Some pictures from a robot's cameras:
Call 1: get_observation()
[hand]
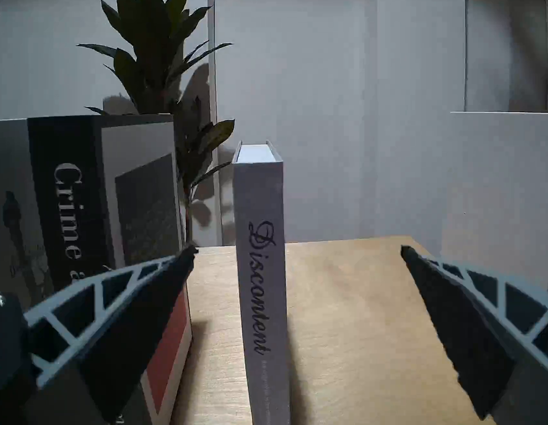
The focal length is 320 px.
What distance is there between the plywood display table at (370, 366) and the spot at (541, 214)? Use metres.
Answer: 0.23
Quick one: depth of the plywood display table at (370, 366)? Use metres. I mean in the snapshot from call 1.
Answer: 0.34
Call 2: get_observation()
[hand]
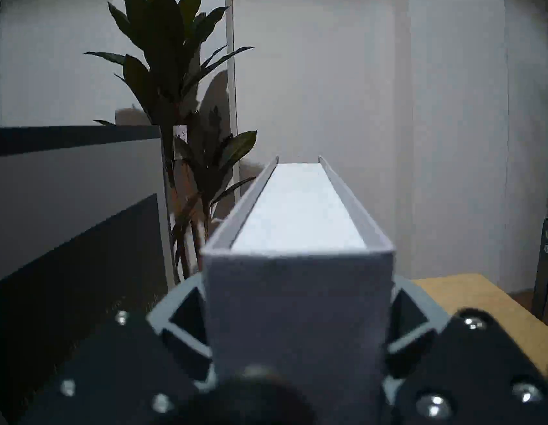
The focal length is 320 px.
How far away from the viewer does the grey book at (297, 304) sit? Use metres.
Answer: 0.07
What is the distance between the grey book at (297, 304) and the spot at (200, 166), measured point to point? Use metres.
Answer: 1.21
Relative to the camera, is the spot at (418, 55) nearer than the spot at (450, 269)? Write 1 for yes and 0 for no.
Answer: 1
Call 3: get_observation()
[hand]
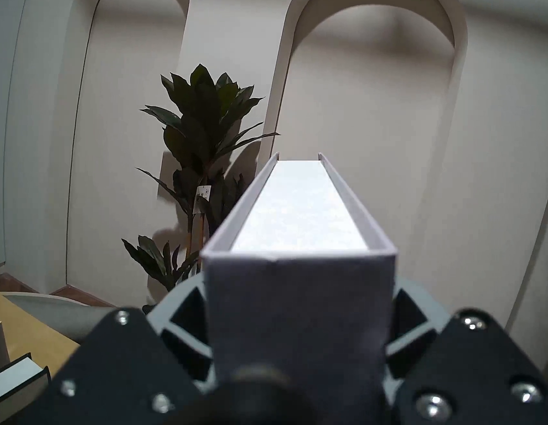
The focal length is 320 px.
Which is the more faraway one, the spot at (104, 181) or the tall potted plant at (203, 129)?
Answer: spot at (104, 181)
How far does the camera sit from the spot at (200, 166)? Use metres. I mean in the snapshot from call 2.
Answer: 1.23
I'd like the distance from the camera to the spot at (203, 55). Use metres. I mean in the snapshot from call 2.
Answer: 1.23
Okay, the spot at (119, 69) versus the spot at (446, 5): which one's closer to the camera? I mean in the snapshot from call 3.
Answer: spot at (446, 5)
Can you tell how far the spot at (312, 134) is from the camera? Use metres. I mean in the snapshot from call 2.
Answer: 1.50
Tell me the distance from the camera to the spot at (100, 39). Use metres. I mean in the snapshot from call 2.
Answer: 1.38
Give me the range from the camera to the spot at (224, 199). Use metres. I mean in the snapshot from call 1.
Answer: 1.75
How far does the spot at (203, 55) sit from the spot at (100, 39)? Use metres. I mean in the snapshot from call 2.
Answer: 0.60
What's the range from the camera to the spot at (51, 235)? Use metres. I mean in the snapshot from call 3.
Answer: 1.99
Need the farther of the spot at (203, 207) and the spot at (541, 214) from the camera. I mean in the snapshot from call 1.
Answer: spot at (203, 207)
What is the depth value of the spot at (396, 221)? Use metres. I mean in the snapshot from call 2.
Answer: 1.59
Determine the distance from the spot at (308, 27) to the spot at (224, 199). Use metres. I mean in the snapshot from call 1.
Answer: 1.02
